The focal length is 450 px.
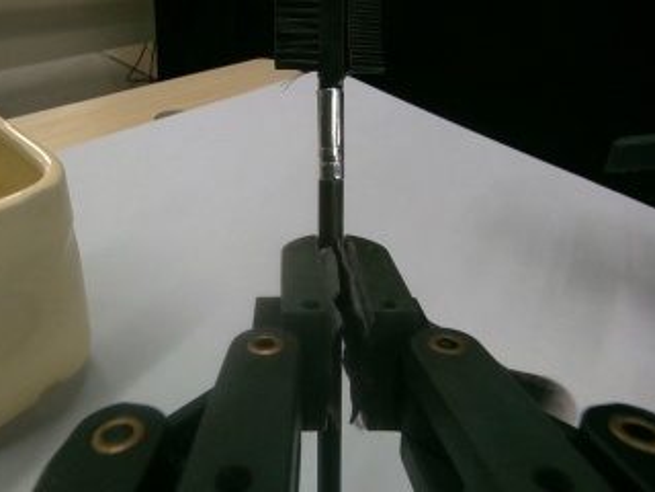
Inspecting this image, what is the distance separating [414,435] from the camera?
0.08 meters

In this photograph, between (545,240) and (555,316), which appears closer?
(555,316)

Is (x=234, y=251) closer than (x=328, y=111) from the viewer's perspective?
No

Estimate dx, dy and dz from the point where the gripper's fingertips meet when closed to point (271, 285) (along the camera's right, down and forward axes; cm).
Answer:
(-3.5, 1.8, 16.3)

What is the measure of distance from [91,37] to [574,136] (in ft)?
4.86

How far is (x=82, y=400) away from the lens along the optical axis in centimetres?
19.3

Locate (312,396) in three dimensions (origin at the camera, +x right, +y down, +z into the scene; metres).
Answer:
(-0.003, 0.027, 0.078)

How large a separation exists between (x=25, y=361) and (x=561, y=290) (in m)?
0.35

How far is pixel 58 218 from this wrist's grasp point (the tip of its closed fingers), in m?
0.10

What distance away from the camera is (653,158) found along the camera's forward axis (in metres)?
0.33

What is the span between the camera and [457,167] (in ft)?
1.53

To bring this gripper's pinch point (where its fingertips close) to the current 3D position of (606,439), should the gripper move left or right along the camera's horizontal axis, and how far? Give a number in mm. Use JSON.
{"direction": "right", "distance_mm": 35}

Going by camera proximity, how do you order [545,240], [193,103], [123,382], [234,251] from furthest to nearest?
[193,103] → [545,240] → [234,251] → [123,382]

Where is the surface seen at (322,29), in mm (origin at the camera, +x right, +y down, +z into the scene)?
(-1, -45, 93)

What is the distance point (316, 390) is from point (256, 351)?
1.6cm

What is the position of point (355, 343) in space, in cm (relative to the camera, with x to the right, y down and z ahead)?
(0.5, 1.8, 8.2)

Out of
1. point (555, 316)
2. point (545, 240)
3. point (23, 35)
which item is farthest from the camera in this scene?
point (23, 35)

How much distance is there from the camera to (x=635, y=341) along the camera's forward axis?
32.4 centimetres

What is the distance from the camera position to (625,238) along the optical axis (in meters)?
0.43

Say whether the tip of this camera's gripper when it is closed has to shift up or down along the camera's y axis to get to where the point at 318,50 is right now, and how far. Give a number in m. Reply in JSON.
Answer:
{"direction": "up", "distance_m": 0.049}

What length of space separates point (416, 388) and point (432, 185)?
14.68 inches

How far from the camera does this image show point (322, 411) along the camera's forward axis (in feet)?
0.26

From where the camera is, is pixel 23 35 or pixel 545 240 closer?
pixel 545 240

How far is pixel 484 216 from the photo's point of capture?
40.6 centimetres

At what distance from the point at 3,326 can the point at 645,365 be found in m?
0.36

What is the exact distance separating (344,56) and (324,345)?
6.1cm

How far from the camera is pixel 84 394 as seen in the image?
19.5 centimetres
